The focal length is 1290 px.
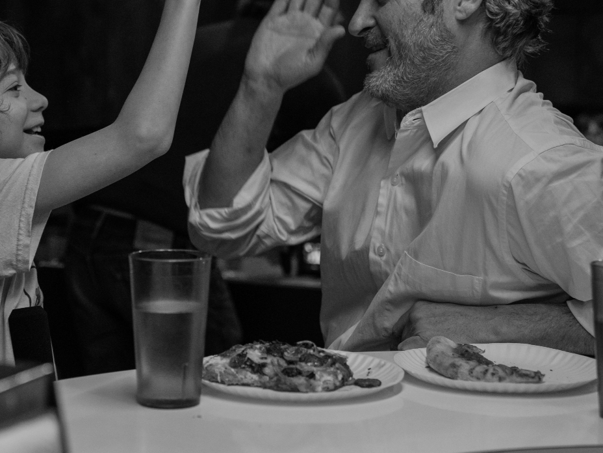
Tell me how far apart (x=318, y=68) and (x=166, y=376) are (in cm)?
88

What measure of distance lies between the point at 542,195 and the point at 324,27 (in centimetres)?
49

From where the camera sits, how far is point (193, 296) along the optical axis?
1250 millimetres

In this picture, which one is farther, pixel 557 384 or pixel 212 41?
pixel 212 41

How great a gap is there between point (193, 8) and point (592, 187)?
59 centimetres

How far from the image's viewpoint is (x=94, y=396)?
134 centimetres

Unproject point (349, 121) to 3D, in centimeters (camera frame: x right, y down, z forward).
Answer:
(8, -18, 218)

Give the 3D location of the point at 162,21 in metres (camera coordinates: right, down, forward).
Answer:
(-0.18, -0.26, 1.63)

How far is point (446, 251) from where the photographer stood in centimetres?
186

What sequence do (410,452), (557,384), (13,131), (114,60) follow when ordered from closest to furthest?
(410,452)
(557,384)
(13,131)
(114,60)

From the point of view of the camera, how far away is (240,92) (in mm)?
2046

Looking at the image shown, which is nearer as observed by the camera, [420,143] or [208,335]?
[420,143]

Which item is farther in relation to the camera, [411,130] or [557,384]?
[411,130]

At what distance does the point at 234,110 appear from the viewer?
203 centimetres

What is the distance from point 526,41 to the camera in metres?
2.12

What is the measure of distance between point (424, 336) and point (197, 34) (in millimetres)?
1873

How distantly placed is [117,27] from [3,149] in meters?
2.59

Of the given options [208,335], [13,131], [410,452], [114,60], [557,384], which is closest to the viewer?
[410,452]

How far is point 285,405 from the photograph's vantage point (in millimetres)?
1313

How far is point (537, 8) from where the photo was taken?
209 cm

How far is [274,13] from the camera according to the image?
6.73 ft

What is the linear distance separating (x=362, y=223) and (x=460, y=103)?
25cm

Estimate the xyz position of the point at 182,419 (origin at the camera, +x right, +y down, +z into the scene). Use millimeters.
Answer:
(-114, 185, 1246)
